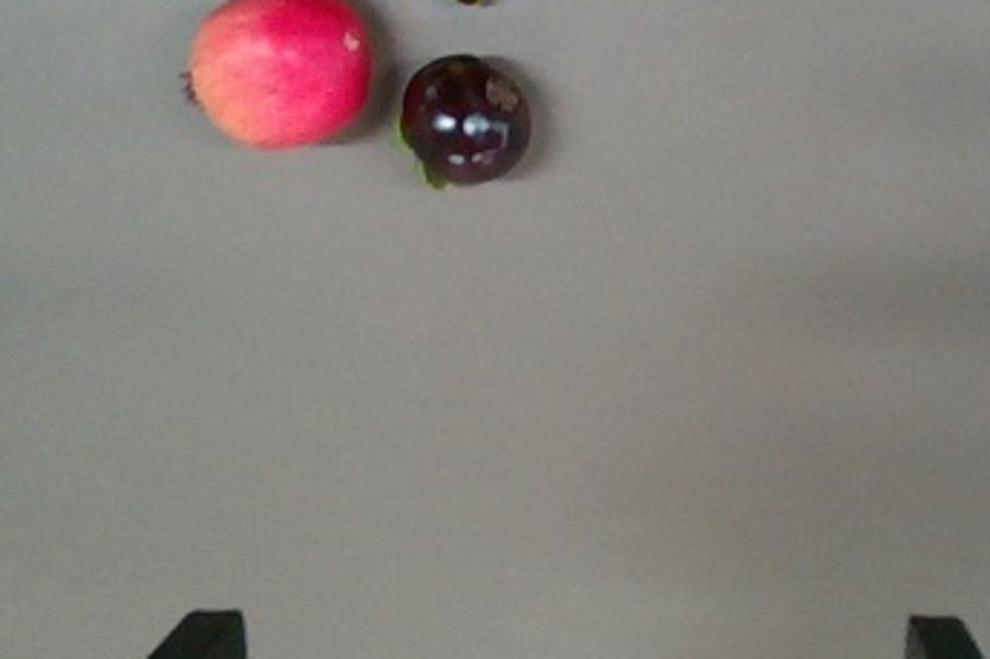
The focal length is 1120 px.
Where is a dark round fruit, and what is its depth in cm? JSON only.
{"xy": [467, 122], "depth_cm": 50.3}
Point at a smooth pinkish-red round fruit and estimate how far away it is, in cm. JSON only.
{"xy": [280, 58], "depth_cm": 48.6}
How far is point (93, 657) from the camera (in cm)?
63.8
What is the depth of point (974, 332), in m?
0.562
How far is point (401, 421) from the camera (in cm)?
59.2
